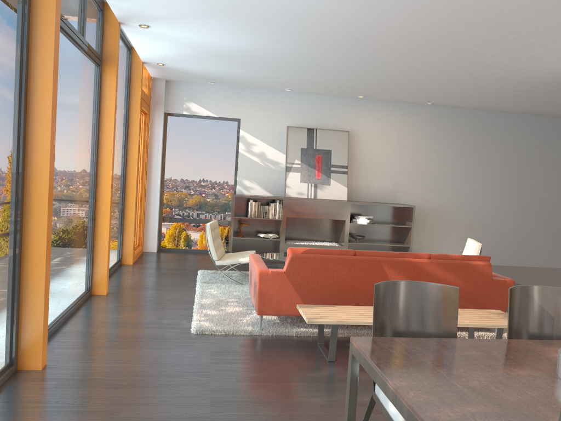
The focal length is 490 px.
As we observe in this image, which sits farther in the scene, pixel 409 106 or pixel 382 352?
pixel 409 106

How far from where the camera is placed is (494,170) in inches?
392

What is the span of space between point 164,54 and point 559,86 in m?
5.87

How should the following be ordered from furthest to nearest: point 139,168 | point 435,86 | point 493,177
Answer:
1. point 493,177
2. point 139,168
3. point 435,86

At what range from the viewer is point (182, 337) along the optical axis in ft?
14.4

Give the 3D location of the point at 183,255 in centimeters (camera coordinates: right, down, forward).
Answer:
(-176, 89, 883)

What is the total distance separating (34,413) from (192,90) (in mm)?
6967

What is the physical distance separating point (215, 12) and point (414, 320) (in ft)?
12.4

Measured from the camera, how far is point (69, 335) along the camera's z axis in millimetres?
4260

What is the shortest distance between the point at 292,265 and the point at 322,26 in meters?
2.59

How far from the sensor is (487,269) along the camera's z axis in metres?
4.78

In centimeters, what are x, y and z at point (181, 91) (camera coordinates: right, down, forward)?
(-183, -212, 896)

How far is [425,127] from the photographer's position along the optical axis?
9.68 metres

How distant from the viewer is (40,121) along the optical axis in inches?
134

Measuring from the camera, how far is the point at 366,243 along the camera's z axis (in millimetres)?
9044

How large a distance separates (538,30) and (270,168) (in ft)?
17.4

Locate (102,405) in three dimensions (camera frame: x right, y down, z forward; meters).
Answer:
(-1.11, 1.25, 3.03)

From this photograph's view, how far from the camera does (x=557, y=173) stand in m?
10.2

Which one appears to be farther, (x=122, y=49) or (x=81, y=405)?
(x=122, y=49)

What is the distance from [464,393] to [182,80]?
7.95 m

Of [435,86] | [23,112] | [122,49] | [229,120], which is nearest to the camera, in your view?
[23,112]

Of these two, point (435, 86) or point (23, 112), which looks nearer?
point (23, 112)

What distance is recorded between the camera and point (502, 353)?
2.35 m
